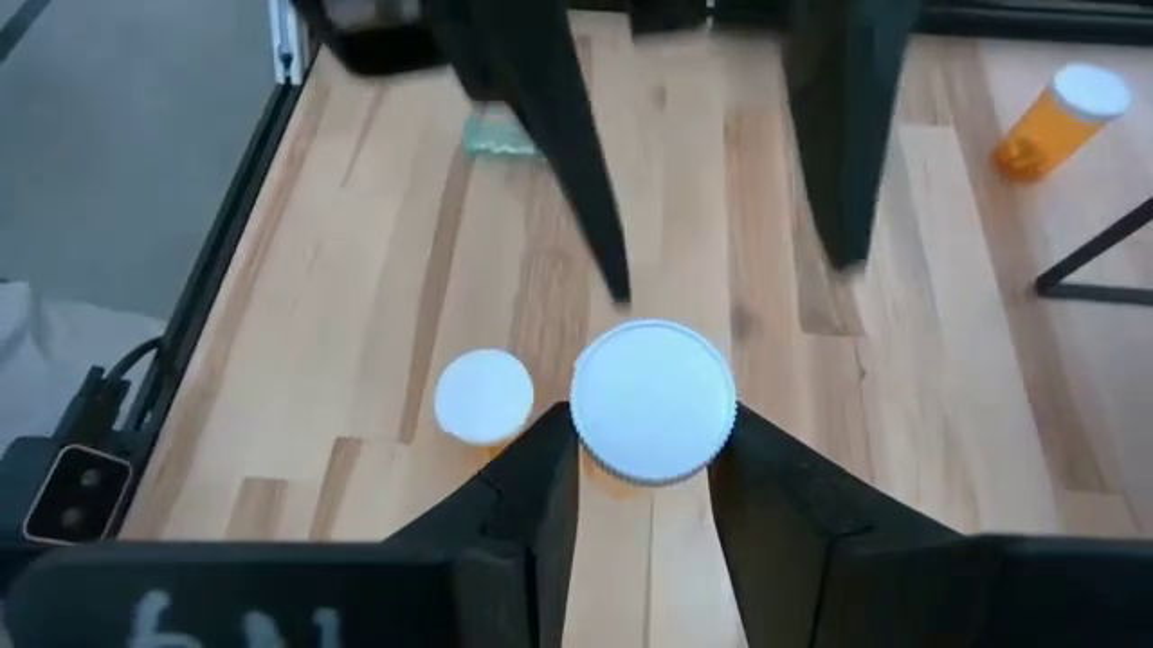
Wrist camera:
The estimated width of the small orange medicine bottle is 0.04 meters.
Straight-line distance, the white cap at (654,389) to the small orange medicine bottle at (1083,99): 0.43 meters.
The white cap at (654,389) appears at a camera distance of 0.09 meters.
